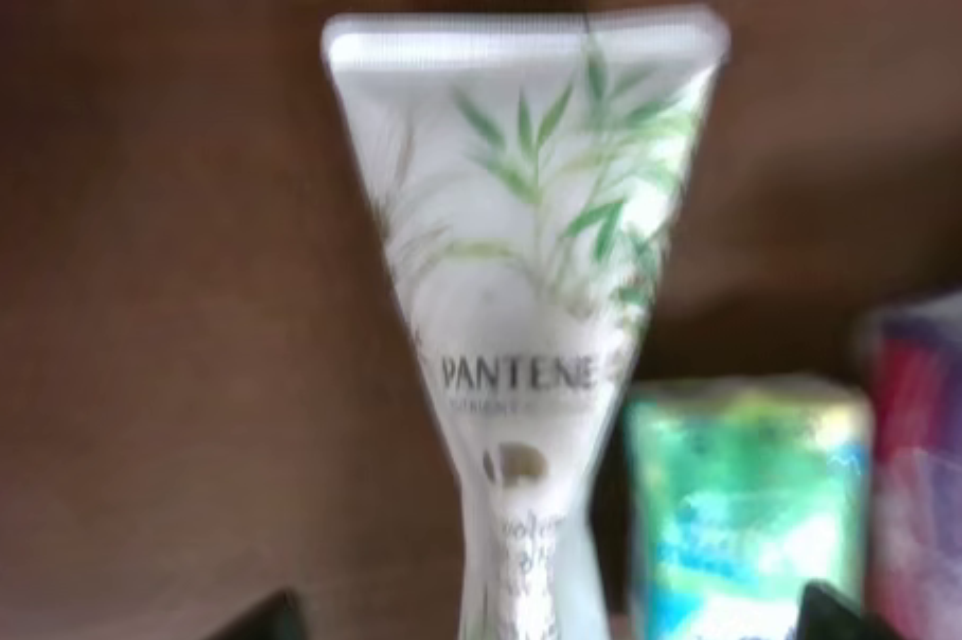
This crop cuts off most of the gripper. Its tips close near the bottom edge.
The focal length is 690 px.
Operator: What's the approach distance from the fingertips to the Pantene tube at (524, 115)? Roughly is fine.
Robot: 0.07 m
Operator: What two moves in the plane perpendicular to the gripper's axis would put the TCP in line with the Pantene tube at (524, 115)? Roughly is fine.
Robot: left: 0.01 m and up: 0.06 m
